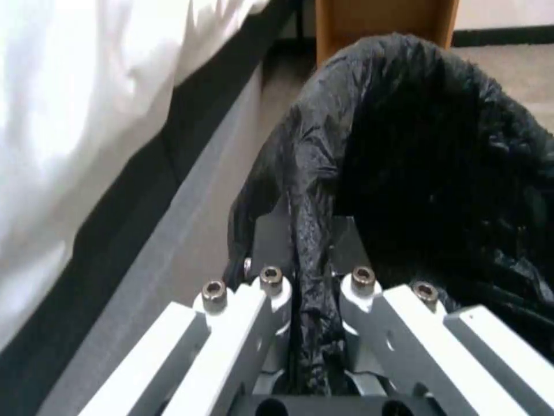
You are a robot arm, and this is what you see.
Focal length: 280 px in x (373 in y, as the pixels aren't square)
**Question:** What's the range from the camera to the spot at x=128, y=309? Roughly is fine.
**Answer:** approximately 320mm

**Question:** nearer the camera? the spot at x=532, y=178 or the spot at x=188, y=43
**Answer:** the spot at x=532, y=178

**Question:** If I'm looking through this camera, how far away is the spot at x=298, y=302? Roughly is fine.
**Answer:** approximately 97mm

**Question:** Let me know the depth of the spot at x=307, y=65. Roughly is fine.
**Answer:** approximately 1153mm

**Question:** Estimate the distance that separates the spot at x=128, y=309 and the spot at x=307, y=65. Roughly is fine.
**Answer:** approximately 1029mm

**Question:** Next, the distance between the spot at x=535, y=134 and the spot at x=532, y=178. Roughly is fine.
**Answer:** approximately 19mm

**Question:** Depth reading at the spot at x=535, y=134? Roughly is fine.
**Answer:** approximately 162mm

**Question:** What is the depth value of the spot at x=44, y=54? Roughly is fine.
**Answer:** approximately 170mm

